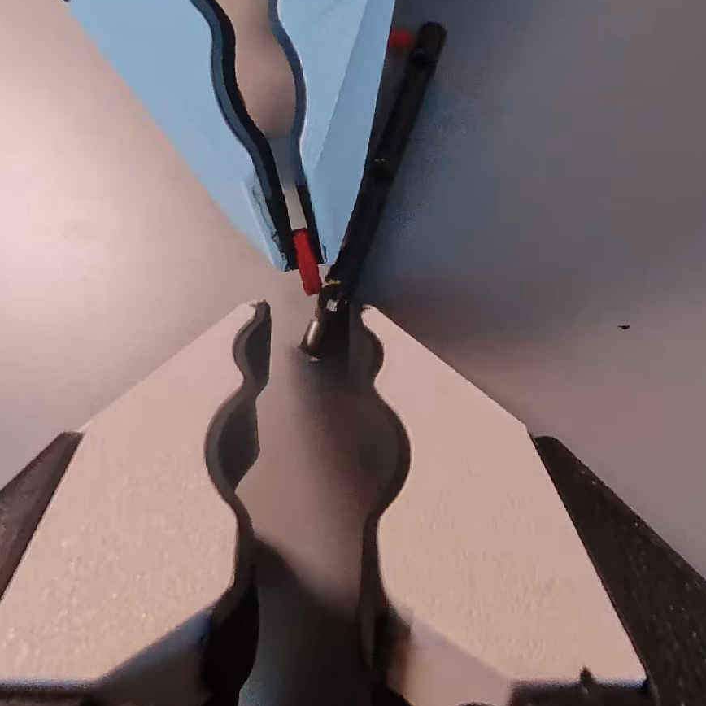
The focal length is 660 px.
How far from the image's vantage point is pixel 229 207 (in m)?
0.136

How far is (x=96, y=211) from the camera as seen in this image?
0.180m

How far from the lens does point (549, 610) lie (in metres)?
0.071

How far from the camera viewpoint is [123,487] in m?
0.083

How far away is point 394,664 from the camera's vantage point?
7.3cm

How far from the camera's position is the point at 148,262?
6.78 inches

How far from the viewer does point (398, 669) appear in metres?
0.072

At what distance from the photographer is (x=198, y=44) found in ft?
0.387

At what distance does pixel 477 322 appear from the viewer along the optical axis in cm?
15.4
